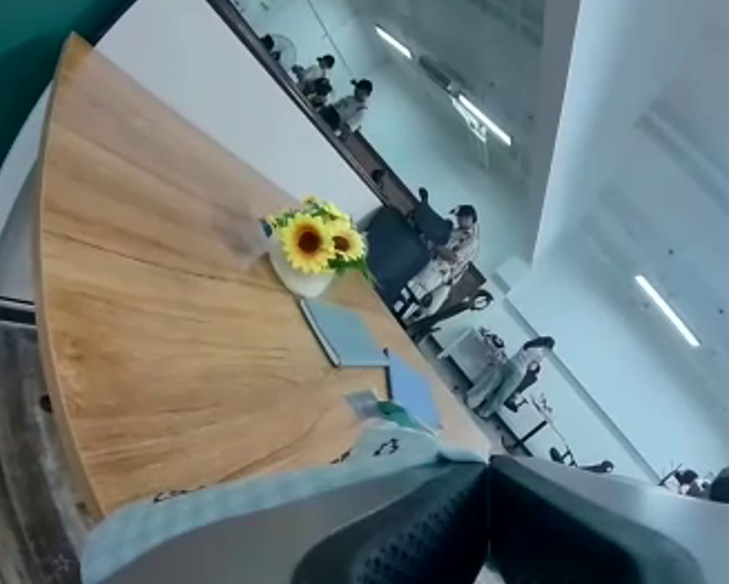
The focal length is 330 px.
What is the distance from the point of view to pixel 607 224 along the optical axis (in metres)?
3.717

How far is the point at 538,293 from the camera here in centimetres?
459.2

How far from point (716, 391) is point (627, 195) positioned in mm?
3482

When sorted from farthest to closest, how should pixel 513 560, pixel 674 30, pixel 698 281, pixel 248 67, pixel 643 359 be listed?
pixel 643 359
pixel 698 281
pixel 674 30
pixel 248 67
pixel 513 560

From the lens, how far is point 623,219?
3342 millimetres

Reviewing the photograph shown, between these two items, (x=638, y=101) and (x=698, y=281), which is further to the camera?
(x=698, y=281)

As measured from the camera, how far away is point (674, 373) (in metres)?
3.461

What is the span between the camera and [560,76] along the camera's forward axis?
145.2cm

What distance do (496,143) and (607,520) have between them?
5531 mm

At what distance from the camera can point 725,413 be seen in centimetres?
291.5

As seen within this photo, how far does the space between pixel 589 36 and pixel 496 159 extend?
13.025 ft

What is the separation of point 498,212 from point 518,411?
10.160 feet

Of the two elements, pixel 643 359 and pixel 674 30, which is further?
pixel 643 359

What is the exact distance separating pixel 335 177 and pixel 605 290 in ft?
15.548

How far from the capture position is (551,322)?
4.419 metres

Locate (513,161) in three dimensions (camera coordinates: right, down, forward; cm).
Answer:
(216.8, -204.8, 459.0)

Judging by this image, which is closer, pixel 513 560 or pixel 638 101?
pixel 513 560

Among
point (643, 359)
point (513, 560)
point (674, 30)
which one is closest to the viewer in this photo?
point (513, 560)

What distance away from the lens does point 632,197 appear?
2.951 m

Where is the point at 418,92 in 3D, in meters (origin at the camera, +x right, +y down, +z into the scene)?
(0.756, -3.588, 5.558)

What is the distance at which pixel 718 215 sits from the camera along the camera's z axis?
1.897m

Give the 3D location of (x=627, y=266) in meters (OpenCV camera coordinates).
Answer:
(3.763, -0.394, 3.870)

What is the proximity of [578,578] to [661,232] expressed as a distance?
435.9cm
